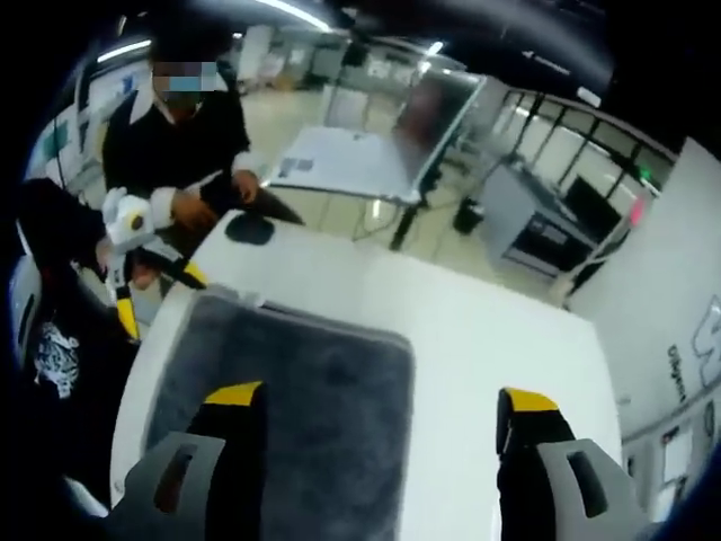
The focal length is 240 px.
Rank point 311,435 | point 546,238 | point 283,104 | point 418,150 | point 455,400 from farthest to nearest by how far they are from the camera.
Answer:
point 283,104 > point 546,238 > point 418,150 > point 455,400 > point 311,435

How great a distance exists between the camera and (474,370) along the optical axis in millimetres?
361

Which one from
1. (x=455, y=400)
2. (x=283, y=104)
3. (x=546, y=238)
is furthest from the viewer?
(x=283, y=104)

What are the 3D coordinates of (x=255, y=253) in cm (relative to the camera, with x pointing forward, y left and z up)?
(38.0, 21.4, 5.1)

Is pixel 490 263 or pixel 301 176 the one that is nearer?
pixel 301 176

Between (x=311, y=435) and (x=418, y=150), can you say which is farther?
(x=418, y=150)

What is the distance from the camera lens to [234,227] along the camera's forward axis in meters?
0.39

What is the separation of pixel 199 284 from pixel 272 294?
0.378 ft

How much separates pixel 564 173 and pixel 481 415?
430.4 centimetres

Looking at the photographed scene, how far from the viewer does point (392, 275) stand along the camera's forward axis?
0.44 m

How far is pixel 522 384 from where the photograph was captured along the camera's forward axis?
14.39 inches

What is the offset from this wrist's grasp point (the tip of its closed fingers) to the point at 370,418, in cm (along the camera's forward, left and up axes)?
(13.9, 1.9, -11.8)

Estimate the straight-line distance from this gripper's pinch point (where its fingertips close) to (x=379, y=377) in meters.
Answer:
0.19

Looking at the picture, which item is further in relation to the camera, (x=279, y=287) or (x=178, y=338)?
(x=279, y=287)

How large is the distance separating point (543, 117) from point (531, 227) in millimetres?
3622

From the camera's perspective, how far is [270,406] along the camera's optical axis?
9.39 inches

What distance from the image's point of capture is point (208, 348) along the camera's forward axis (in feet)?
0.82

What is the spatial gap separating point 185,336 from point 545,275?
2700mm

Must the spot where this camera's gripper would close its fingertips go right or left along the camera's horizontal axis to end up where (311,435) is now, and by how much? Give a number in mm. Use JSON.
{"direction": "left", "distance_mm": 88}

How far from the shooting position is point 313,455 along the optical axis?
0.22 metres

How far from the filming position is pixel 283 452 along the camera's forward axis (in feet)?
0.68

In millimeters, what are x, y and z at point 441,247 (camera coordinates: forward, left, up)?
(1950, -545, 292)

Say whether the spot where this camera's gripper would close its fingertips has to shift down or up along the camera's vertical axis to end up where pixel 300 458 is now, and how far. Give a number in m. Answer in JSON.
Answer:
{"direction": "down", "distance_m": 0.148}

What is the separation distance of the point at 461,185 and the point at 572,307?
6.478 feet

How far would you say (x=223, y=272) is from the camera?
33.5 cm

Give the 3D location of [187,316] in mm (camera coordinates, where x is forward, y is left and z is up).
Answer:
(266, 277, -50)
